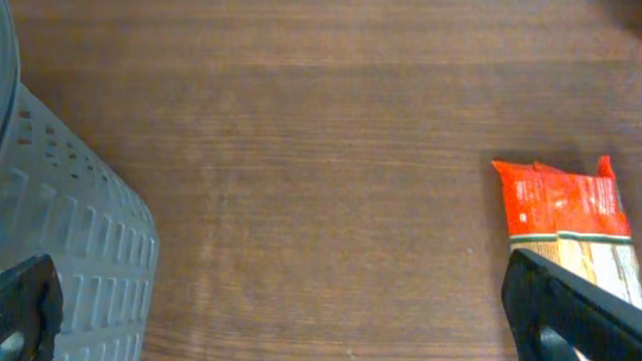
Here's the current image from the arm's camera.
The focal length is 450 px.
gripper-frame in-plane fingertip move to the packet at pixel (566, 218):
Right: 8.5 inches / down: 5.9 inches
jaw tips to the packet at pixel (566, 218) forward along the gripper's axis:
8.1 inches
